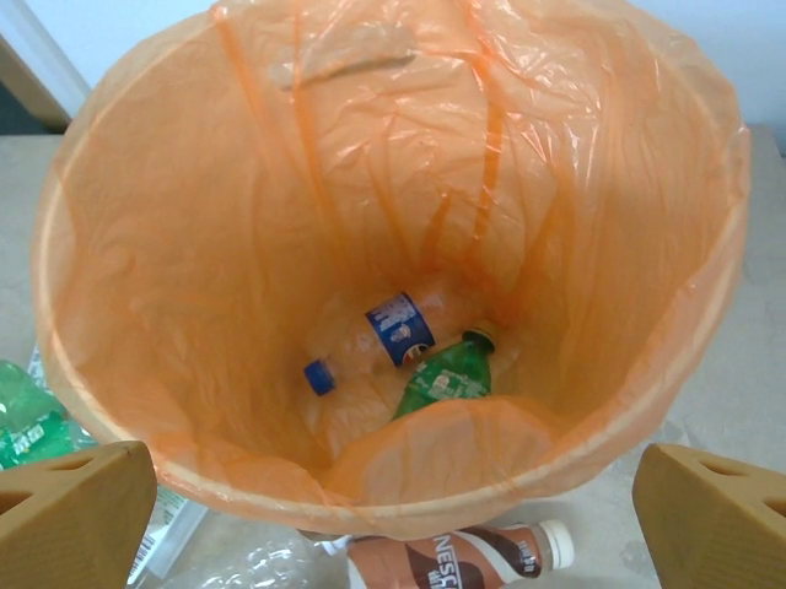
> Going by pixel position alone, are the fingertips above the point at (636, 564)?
Yes.
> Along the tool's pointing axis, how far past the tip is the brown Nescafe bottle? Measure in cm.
To be level with the brown Nescafe bottle, the gripper must still advance 14.6 centimeters.
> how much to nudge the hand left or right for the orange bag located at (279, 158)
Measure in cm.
The lateral move that lines the hand up with the orange bag is 7.7 centimeters left.
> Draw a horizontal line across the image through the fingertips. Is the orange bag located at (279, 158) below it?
No.
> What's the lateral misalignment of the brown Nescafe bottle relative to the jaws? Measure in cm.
The arm's lateral step to align the jaws with the brown Nescafe bottle is 5.9 centimeters right.
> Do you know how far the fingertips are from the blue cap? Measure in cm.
The Euclidean distance from the gripper fingertips to the blue cap is 33.5 centimeters.
